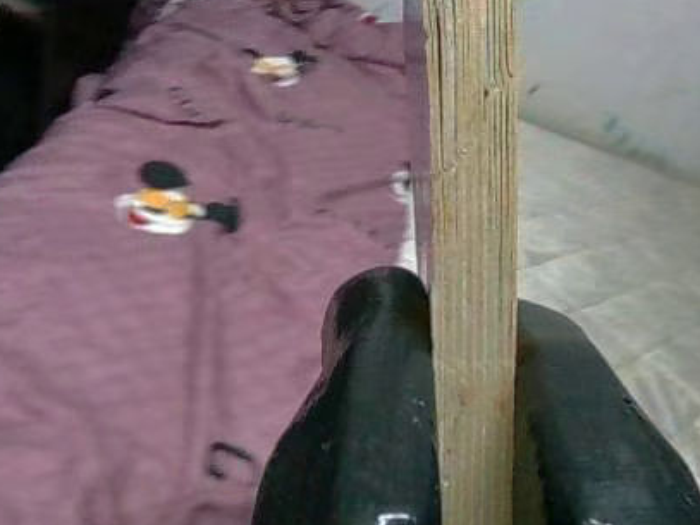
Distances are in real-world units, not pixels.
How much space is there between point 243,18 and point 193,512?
1005mm

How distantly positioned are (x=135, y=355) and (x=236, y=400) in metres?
0.089

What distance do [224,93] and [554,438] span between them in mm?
991

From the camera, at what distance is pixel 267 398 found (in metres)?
0.566

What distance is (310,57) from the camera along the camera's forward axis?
118.6 centimetres

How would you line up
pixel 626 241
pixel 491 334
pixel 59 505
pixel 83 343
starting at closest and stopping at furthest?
pixel 491 334
pixel 59 505
pixel 83 343
pixel 626 241

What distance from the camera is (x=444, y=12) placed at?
0.240ft

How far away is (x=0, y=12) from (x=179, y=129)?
41.0 cm

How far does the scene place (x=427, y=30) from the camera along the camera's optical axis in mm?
74

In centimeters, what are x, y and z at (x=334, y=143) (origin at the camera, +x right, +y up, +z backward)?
(-2.1, 16.4, -97.5)

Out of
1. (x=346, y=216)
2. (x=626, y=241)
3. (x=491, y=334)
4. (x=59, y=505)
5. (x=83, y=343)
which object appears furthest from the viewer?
(x=626, y=241)

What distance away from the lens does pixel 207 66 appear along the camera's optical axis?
1040 mm

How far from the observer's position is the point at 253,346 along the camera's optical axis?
2.014ft

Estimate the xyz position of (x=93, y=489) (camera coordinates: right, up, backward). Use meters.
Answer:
(-0.160, -0.142, -0.451)

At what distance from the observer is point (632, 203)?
1253mm

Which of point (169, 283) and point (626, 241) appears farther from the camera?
point (626, 241)

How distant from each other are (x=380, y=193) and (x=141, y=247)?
1.085 ft

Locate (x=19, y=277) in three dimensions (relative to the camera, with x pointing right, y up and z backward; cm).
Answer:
(-27.3, -1.3, -60.4)

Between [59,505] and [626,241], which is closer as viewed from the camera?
[59,505]

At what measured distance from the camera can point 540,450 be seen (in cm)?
6.2

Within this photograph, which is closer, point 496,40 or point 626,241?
point 496,40

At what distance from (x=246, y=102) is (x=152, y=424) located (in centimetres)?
59.2

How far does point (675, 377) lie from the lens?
2.670 ft
